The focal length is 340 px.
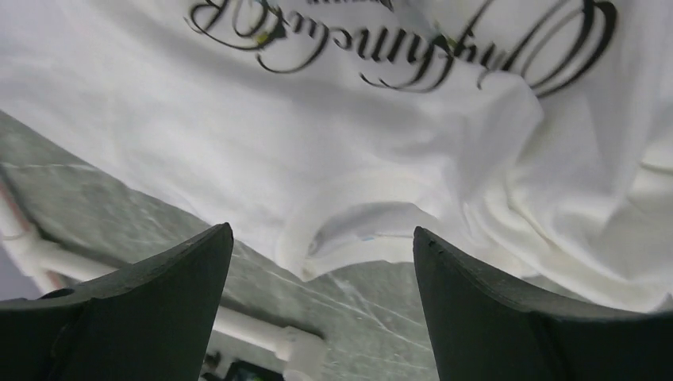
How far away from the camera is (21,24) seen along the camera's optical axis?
0.772 feet

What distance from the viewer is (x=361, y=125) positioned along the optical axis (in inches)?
7.88

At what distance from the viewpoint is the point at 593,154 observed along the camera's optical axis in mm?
149

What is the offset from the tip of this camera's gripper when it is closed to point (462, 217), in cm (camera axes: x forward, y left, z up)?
(2.9, -7.2, 0.4)

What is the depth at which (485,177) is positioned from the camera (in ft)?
0.533

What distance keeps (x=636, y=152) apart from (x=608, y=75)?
0.037m

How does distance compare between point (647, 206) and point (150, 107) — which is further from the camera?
point (150, 107)

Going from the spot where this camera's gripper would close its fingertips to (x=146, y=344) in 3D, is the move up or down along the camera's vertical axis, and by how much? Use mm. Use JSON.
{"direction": "down", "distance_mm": 19}

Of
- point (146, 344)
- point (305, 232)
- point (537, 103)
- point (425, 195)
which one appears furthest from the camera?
point (305, 232)

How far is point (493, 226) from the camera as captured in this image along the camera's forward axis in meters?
0.174

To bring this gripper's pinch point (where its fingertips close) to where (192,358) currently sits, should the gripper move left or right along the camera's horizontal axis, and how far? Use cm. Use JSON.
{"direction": "left", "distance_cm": 4.0}

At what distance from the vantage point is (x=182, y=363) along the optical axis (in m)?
0.101

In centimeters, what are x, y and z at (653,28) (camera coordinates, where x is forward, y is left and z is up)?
(12.3, -11.5, 5.9)

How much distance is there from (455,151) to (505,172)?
28 mm

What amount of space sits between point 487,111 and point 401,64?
0.161ft

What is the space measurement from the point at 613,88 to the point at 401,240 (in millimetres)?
148

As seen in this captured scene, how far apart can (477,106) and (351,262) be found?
16.1 centimetres

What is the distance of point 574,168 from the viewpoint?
0.152m

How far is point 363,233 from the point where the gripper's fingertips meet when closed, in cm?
9.9

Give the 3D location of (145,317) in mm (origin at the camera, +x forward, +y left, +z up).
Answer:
(81, 46, -30)

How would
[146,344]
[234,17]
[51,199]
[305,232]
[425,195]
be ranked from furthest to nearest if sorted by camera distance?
[51,199]
[305,232]
[425,195]
[234,17]
[146,344]

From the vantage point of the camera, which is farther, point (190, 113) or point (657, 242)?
point (190, 113)

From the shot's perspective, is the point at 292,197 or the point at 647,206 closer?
the point at 647,206

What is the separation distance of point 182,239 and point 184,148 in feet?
0.391

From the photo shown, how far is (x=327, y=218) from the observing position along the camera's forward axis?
0.850ft

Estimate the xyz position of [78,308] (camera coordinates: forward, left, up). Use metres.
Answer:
(0.060, 0.046, -0.021)

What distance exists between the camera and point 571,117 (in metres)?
0.159
